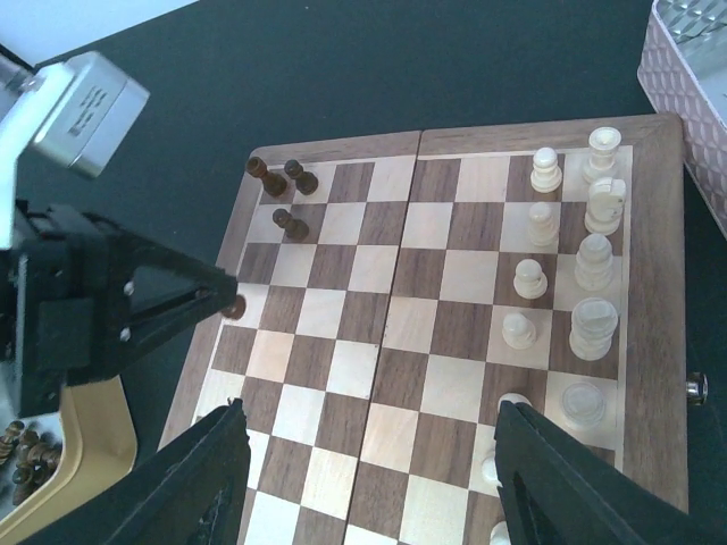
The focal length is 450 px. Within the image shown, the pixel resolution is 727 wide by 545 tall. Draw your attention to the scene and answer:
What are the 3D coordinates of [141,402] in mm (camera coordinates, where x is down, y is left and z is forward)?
(100, 169, 343)

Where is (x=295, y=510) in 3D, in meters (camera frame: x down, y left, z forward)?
(0.128, 0.034, 0.239)

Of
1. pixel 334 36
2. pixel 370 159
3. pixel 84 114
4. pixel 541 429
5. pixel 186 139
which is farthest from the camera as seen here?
pixel 186 139

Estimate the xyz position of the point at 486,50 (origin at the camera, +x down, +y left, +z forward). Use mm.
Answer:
(-166, -95, 328)

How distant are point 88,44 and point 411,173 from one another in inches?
23.94

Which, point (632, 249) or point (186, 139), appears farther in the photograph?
point (186, 139)

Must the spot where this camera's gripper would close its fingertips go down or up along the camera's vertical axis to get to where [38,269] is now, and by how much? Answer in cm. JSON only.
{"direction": "up", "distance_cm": 3.5}

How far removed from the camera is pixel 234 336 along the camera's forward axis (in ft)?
0.977

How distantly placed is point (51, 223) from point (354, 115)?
243 mm

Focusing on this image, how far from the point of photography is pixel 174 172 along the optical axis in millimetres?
429

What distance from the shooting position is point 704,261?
22.5 centimetres

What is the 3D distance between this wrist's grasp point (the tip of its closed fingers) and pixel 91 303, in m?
0.127

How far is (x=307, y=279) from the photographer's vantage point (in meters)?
0.289

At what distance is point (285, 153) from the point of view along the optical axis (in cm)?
34.0

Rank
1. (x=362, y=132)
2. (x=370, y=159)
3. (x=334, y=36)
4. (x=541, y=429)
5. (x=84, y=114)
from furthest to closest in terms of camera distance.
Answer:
(x=334, y=36)
(x=362, y=132)
(x=370, y=159)
(x=84, y=114)
(x=541, y=429)

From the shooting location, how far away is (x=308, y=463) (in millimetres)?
245

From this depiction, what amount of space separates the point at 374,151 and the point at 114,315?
194 mm

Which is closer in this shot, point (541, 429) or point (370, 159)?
point (541, 429)

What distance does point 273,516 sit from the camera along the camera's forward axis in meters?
0.243

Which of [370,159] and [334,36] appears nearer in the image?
[370,159]

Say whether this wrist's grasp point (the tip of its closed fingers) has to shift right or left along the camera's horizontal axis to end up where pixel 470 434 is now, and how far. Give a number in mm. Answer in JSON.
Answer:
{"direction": "right", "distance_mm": 52}

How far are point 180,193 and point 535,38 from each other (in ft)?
1.061

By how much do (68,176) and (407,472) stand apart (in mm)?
506

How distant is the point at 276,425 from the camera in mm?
262

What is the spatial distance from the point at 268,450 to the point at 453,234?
165 mm

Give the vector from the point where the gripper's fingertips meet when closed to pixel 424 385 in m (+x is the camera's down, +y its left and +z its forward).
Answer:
(0.026, -0.032, 0.139)

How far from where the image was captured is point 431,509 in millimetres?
213
